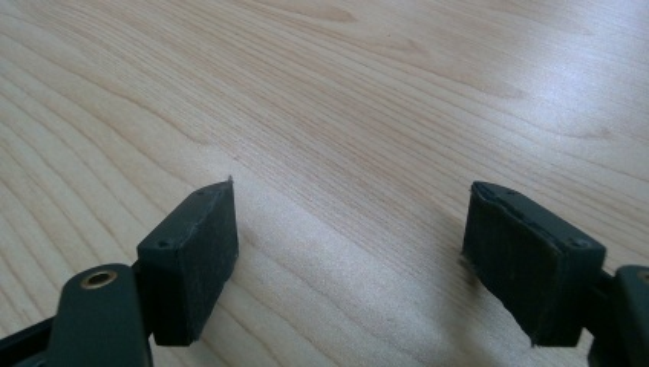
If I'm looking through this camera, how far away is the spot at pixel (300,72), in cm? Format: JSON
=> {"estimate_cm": 14.3}
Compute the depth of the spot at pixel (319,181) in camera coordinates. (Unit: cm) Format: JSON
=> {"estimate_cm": 11.6}
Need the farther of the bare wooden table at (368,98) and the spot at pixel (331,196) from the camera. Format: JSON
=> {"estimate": "bare wooden table at (368,98)"}
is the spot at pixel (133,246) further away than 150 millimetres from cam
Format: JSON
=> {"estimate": false}
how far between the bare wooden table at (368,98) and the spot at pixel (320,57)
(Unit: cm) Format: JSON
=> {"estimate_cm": 3.2}
